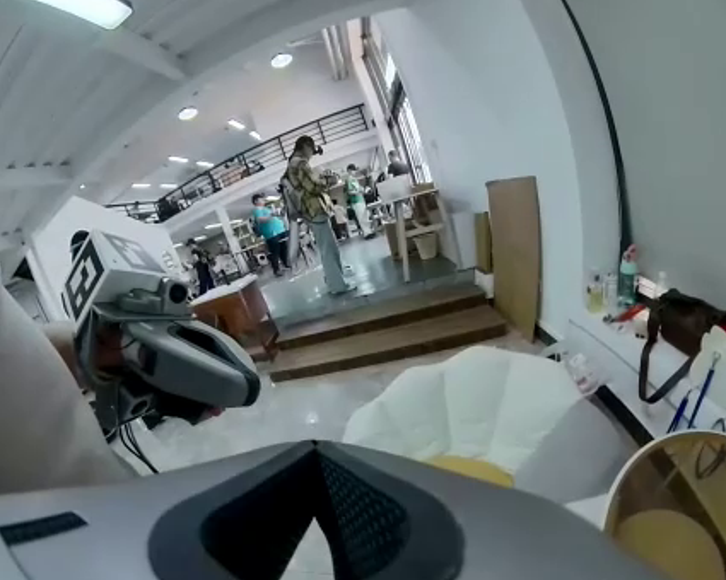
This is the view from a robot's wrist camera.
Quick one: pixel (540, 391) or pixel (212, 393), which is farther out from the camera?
pixel (540, 391)
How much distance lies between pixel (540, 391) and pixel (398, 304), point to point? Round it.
158 centimeters
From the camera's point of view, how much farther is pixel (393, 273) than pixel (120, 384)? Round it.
279 centimeters
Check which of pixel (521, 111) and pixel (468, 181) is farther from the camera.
pixel (468, 181)
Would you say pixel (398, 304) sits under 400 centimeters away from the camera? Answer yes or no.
yes
